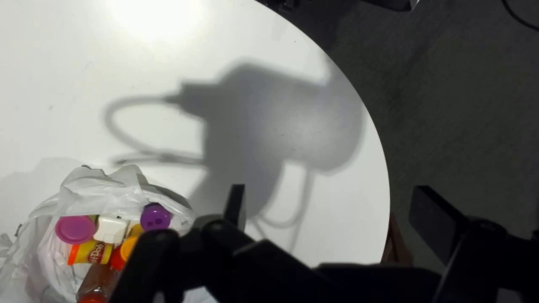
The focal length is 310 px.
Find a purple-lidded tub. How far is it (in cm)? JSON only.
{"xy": [156, 216], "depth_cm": 47.8}
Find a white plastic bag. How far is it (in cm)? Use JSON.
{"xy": [99, 204], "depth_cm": 44.9}
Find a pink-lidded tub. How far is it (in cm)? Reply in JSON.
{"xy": [76, 229], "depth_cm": 46.0}
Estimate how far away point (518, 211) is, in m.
2.07
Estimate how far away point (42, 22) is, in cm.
41.1
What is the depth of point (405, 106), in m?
1.61
